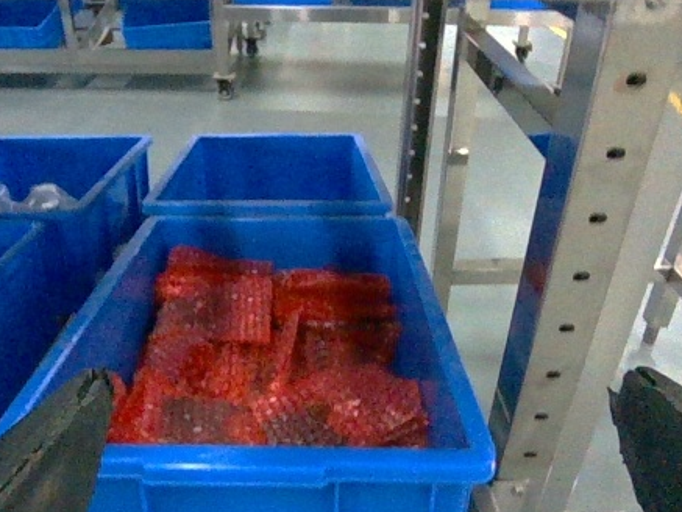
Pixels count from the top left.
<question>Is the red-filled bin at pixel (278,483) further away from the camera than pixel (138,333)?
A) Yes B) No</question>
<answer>B</answer>
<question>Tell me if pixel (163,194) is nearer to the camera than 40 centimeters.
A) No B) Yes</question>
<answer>A</answer>
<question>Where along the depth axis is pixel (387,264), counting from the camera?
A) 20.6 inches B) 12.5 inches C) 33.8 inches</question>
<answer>C</answer>
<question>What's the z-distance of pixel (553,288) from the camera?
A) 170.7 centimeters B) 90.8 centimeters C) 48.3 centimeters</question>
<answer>C</answer>
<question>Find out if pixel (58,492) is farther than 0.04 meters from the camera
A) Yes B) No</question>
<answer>A</answer>
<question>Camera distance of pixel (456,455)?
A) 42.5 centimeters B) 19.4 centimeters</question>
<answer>A</answer>
